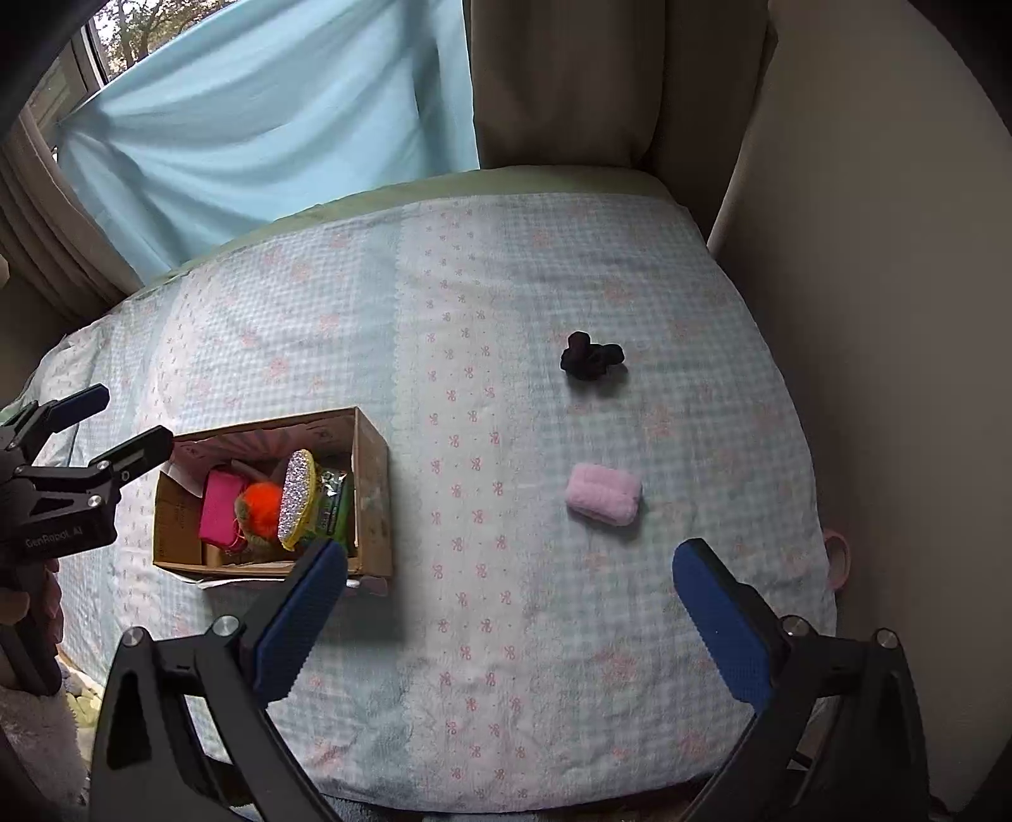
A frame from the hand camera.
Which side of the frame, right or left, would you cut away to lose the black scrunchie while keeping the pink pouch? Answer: Right.
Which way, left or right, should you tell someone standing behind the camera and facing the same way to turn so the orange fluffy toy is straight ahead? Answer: Left.
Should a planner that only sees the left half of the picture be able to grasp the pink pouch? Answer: Yes.
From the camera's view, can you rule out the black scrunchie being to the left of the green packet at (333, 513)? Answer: Yes.
